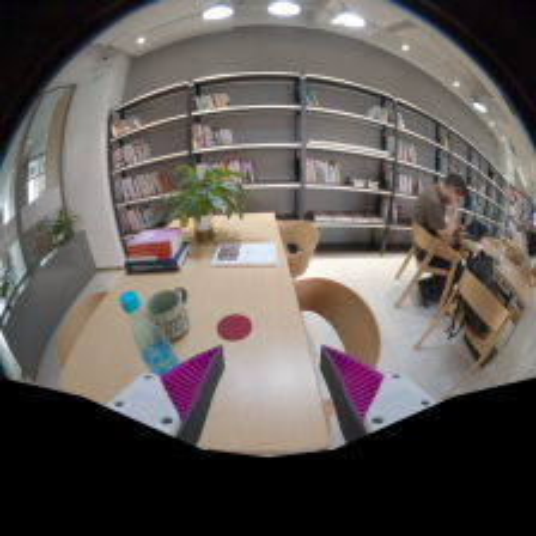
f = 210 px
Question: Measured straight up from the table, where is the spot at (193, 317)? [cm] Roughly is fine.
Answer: 0 centimetres

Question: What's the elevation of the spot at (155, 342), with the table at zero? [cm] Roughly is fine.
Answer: 14 centimetres

